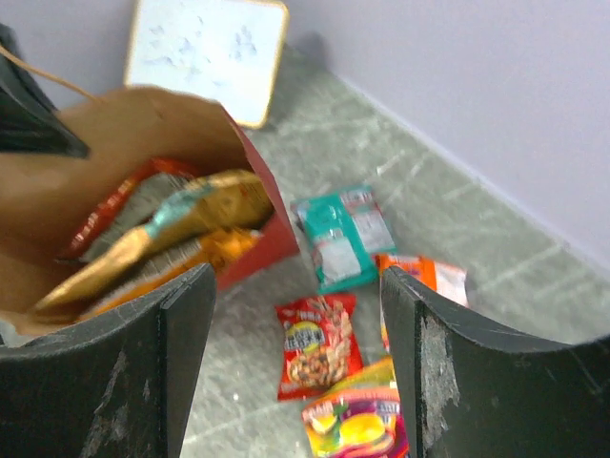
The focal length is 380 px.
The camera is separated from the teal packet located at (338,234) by 0.55 metres.
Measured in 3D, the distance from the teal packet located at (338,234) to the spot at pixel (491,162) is 0.26 metres.
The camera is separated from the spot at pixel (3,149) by 0.34 metres.
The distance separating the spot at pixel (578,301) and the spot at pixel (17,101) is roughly 0.67 metres.
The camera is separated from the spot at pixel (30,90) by 0.33 metres.
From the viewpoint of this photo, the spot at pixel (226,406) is 0.49 metres away.
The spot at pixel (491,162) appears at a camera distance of 0.57 metres.
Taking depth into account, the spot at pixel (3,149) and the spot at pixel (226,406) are 0.38 metres apart.
